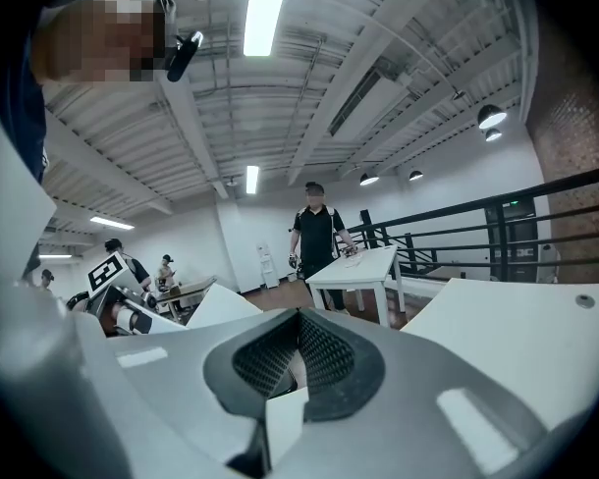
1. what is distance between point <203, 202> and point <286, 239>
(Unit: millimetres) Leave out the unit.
2521
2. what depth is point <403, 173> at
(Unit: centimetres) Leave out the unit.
516
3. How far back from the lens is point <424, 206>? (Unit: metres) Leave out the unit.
4.80
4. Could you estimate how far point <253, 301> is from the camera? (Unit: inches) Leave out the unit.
123
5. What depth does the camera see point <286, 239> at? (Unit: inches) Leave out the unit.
162
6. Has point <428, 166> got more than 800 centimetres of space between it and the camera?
no
